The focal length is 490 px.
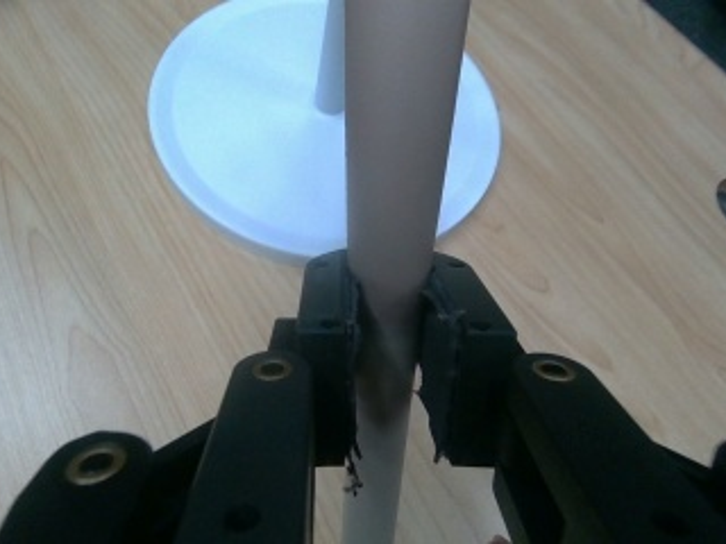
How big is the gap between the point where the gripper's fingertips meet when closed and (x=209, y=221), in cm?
16.6

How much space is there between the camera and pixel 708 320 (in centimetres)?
28.8

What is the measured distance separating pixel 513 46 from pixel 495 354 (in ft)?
1.140

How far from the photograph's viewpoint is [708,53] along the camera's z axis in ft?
4.697

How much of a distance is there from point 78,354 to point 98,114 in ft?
0.470

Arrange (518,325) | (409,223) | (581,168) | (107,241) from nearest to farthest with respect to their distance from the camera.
1. (409,223)
2. (107,241)
3. (518,325)
4. (581,168)

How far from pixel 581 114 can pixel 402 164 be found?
1.042 feet

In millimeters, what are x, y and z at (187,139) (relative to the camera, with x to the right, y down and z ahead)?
(-97, -73, 267)

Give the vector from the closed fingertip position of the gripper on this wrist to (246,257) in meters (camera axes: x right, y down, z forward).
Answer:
(-0.063, -0.014, 0.142)

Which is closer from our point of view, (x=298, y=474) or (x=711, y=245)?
(x=298, y=474)

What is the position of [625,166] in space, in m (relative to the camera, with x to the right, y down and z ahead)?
(0.170, -0.069, 0.329)

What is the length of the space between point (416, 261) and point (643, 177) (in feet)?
0.988

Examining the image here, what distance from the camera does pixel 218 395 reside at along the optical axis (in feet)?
0.730

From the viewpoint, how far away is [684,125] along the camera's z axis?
0.355 meters

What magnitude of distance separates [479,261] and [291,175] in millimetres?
114

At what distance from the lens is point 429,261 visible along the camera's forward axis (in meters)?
0.089

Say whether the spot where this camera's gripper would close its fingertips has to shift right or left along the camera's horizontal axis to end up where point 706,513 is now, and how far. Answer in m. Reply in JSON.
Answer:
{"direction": "right", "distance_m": 0.031}

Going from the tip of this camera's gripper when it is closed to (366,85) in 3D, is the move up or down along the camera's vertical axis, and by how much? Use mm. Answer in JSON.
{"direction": "up", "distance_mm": 33}

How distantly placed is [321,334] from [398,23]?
0.145 feet

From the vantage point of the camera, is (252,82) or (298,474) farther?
(252,82)

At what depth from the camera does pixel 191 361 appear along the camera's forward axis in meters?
0.227

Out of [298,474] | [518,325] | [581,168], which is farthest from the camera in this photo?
[581,168]

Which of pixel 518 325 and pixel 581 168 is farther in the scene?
pixel 581 168

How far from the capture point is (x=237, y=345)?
0.234 m

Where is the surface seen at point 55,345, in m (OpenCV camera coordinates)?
(-0.142, 0.034, 0.218)

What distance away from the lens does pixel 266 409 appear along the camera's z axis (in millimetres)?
63

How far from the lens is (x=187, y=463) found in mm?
64
